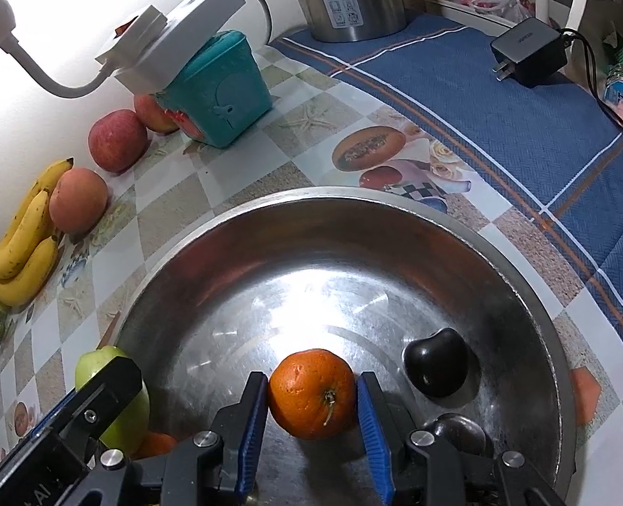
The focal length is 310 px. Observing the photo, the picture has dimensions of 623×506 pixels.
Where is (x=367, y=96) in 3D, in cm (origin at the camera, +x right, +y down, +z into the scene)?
(4.6, -13.2, 23.4)

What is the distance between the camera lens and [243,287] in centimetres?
17.4

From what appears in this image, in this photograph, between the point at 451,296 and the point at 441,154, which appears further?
the point at 441,154

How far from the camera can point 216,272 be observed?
17.2 centimetres

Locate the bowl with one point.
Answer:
(361, 196)

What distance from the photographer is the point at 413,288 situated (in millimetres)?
144

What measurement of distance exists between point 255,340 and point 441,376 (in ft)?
0.319

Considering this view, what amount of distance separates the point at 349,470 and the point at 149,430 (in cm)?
11.9

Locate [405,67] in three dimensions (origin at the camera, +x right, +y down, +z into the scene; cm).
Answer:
(8.7, -18.0, 25.0)

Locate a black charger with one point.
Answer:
(531, 49)

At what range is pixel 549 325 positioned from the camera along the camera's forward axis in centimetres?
9.1

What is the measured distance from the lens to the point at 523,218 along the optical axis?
148 millimetres

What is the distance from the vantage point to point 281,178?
0.214 metres

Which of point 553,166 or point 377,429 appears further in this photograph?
point 553,166

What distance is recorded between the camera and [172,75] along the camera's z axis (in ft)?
0.586

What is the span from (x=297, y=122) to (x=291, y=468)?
24.3 centimetres

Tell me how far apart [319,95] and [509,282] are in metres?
0.226

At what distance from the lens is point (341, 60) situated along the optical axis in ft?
0.935

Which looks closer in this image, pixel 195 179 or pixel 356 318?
pixel 356 318
